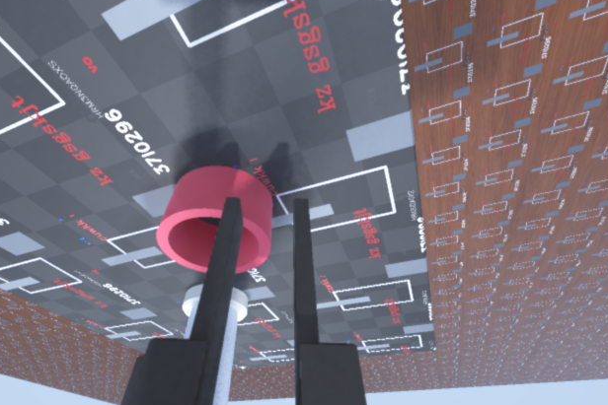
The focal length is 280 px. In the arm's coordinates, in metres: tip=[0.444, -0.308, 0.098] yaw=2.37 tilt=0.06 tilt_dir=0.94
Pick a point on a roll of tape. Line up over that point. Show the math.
Roll of tape: at (208, 200)
Going straight down, the gripper lands at: (273, 127)
Error right in the picture ~ -0.047 m
Error up in the picture ~ -0.039 m
Picture right, in the arm's axes = (cos(yaw), sin(yaw)) = (cos(2.37), sin(2.37)) = (-0.717, 0.697)
Picture up, in the arm's axes = (-sin(yaw), cos(yaw)) = (-0.697, -0.717)
Move = error right * picture right + error up * picture up = -0.047 * (-0.717, 0.697) + (-0.039) * (-0.697, -0.717) = (0.061, -0.005) m
Target = tip + move = (0.444, -0.308) + (0.061, -0.005) = (0.505, -0.313) m
Length of the move = sqrt(0.061**2 + (-0.005)**2) = 0.061 m
Already lined up (within 0.02 m)? 0.061 >= 0.02, so no
